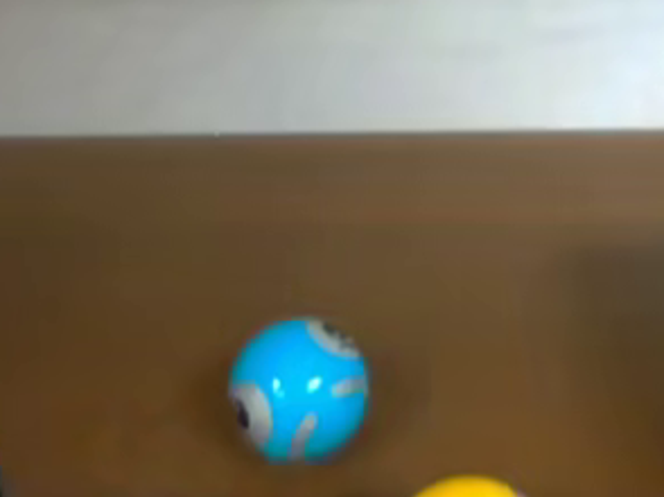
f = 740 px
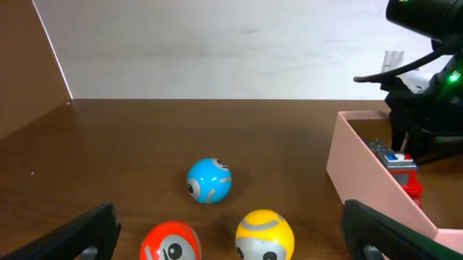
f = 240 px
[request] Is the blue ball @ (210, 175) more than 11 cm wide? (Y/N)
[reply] N
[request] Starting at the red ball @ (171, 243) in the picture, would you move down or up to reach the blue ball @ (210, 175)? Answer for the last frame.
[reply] up
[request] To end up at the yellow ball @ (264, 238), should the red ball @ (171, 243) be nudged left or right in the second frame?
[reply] right
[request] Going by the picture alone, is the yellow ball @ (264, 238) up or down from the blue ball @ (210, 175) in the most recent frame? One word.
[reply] down
